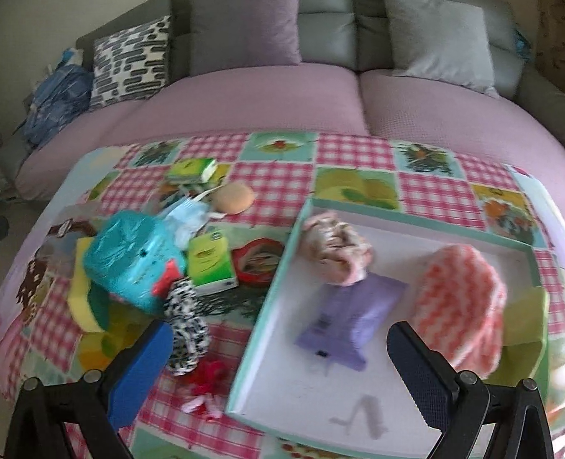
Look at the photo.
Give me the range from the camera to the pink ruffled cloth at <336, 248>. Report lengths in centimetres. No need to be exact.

23 cm

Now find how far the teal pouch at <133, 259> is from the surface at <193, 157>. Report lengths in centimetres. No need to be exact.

28 cm

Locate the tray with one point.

<269, 307>

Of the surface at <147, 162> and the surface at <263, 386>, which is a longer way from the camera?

the surface at <147, 162>

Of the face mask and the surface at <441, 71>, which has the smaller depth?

the face mask

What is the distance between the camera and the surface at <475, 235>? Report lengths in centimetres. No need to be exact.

23 cm

